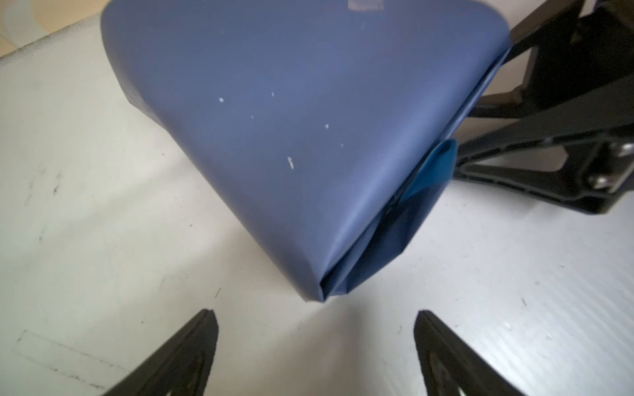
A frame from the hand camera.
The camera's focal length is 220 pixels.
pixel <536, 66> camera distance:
5.4 inches
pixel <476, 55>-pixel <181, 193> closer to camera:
Pixel <476, 55>
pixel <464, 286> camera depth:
5.2 inches
